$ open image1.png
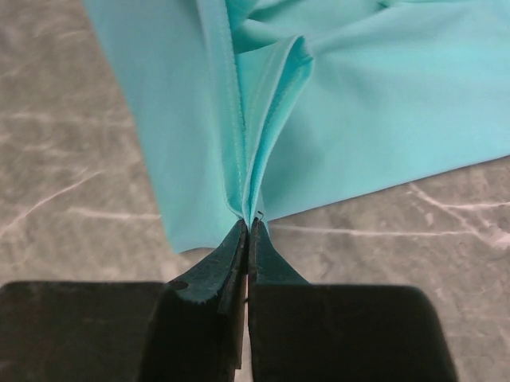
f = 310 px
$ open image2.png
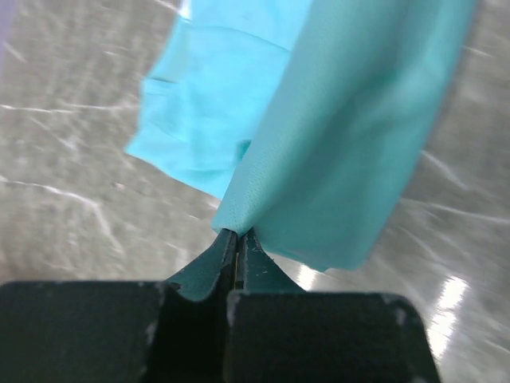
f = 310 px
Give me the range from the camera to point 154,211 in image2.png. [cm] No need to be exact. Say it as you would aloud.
thirty-two centimetres

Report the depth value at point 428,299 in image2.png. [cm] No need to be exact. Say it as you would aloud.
twenty-two centimetres

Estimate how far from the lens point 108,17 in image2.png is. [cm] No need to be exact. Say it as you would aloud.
thirty-six centimetres

